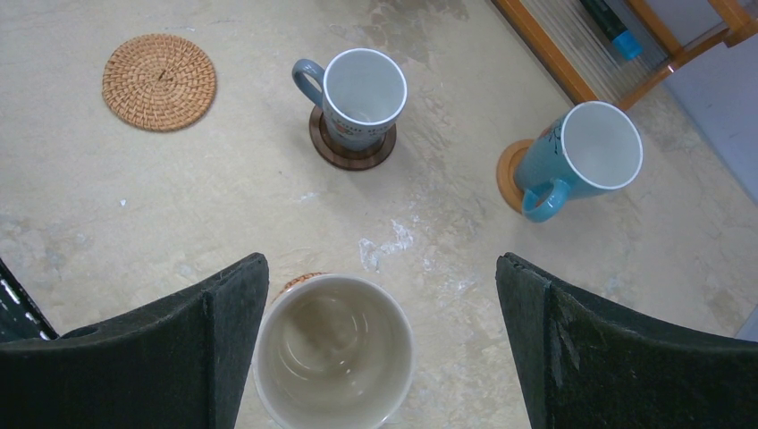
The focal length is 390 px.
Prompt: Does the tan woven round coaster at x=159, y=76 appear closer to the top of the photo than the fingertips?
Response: yes

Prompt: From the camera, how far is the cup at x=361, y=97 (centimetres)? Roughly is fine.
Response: 33 cm

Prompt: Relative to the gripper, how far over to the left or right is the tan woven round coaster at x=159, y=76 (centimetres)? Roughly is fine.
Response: left by 21 cm

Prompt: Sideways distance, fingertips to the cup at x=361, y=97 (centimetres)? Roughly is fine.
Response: left by 2 cm

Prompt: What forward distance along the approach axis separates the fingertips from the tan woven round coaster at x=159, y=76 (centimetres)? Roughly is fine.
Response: 25 cm

